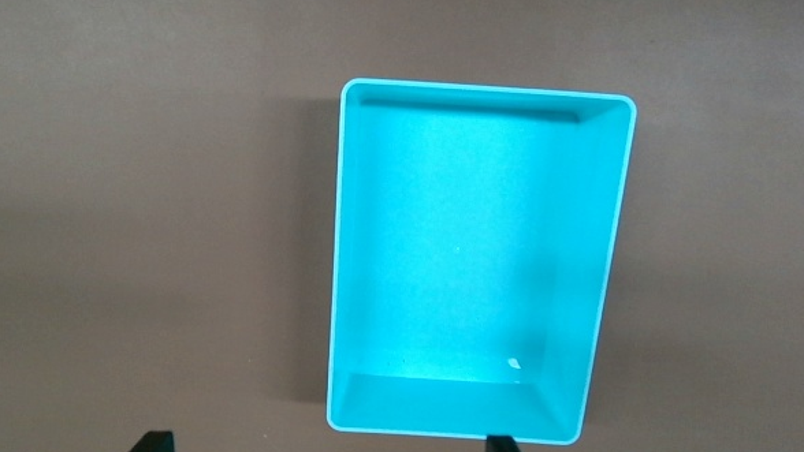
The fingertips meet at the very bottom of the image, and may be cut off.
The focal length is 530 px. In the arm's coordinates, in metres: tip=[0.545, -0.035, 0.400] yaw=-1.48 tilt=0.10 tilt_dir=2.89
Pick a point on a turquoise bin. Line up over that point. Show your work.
Turquoise bin: at (480, 191)
Going straight down, the gripper lands at: (368, 230)
Gap right in the picture ≈ 0.116 m
Gap up in the picture ≈ 0.041 m
Picture right, in the arm's axes = (cos(yaw), sin(yaw)) = (cos(-1.48), sin(-1.48)) = (0.091, -0.996)
Picture up, in the arm's axes = (-sin(yaw), cos(yaw)) = (0.996, 0.091)
Move = gap right × picture right + gap up × picture up = 0.116 × (0.091, -0.996) + 0.041 × (0.996, 0.091) = (0.051, -0.112) m
Goal = tip + move = (0.545, -0.035) + (0.051, -0.112) = (0.596, -0.147) m
Length of the move = √(0.051² + (-0.112)²) = 0.123 m
Lined up before the move (within 0.02 m)? 0.123 ≥ 0.02, so no
